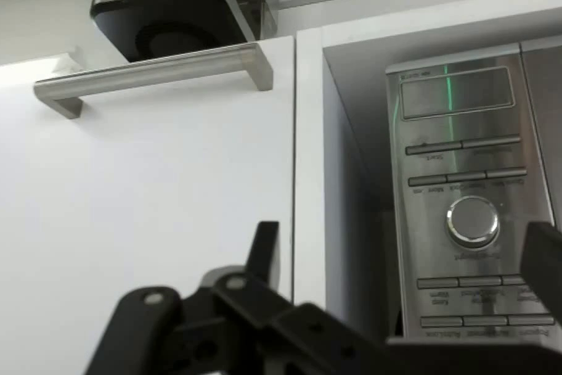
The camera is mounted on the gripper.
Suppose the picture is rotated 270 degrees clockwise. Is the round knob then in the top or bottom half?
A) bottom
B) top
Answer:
B)
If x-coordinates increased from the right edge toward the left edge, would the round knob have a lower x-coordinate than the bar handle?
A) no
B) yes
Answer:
B)
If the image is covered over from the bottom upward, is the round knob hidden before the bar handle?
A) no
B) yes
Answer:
B)
